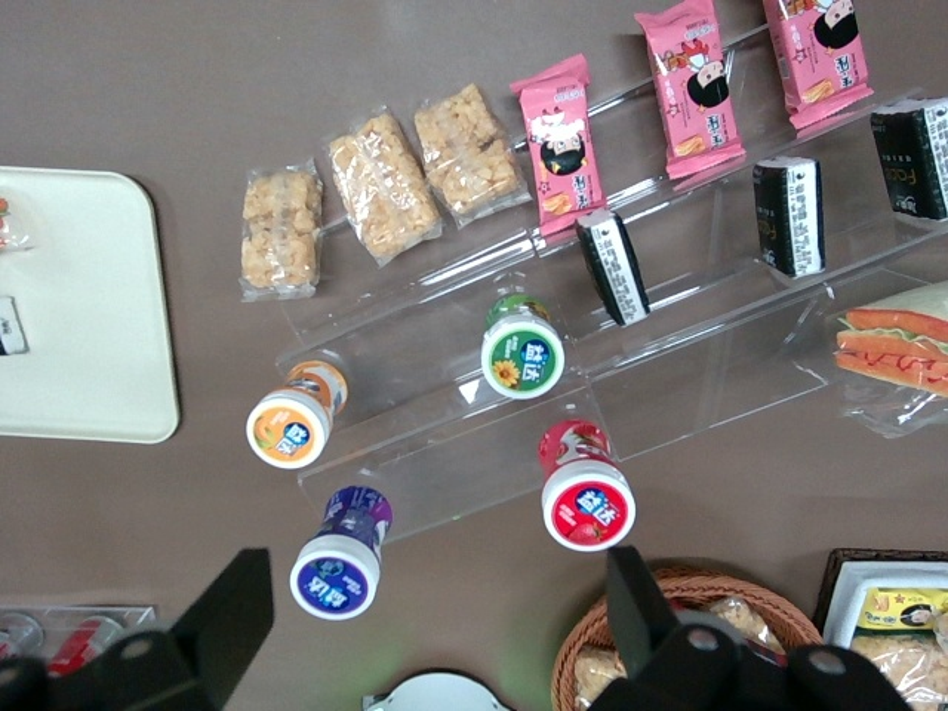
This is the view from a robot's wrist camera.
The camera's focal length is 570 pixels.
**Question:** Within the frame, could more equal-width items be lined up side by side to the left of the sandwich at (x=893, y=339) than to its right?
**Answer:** yes

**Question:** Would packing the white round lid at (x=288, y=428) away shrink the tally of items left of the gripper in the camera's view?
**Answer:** yes

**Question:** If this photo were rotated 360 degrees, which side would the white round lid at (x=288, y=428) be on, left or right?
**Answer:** left

